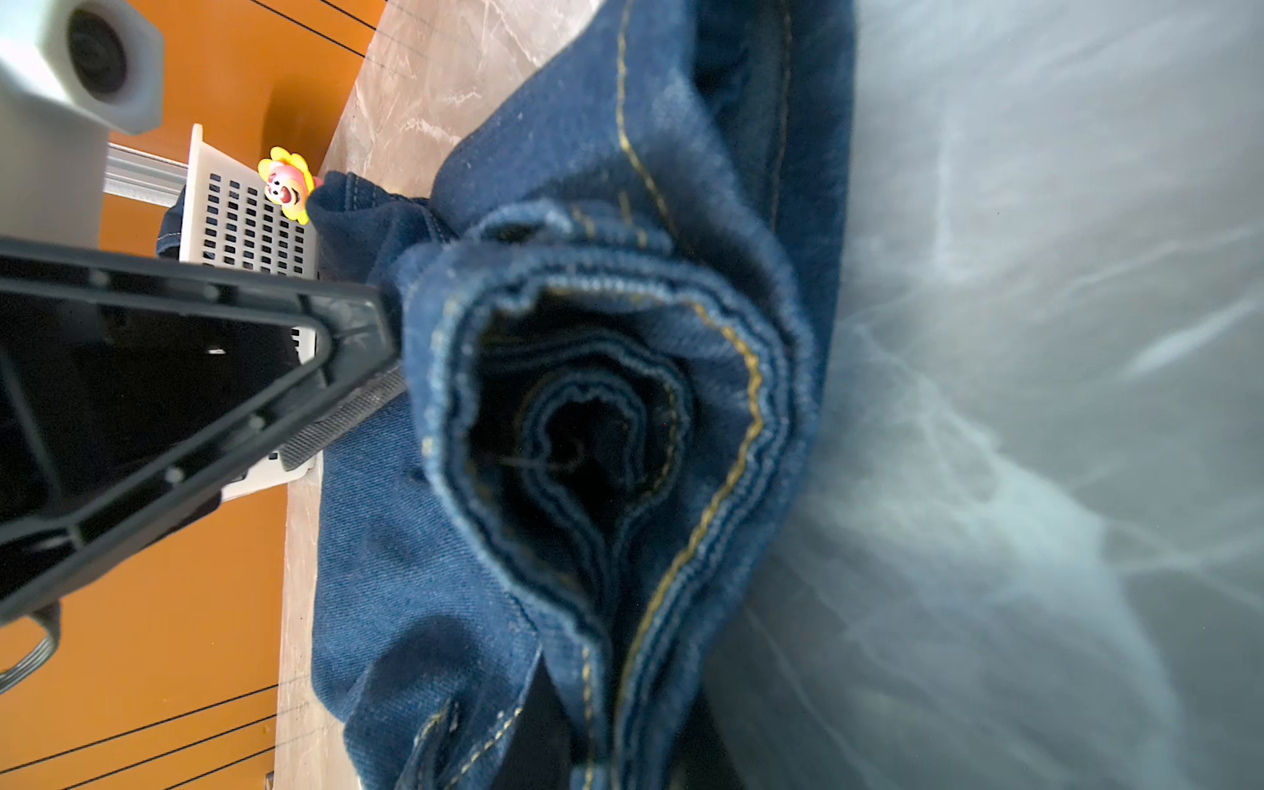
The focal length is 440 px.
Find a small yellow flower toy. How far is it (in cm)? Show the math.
Pixel: (287, 174)
Opposite edges: (273, 202), (308, 167)
Apparent size = √((308 - 273)² + (202 - 167)²) = 49 px
Real size ≈ 4.3 cm
Distance from the camera = focal length · real size / apparent size = 440 · 4.3 / 49 = 38.6 cm
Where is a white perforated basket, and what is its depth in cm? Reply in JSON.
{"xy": [239, 232], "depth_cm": 41.6}
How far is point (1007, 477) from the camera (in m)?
0.061
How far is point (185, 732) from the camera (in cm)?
54.1
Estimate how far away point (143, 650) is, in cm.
51.8
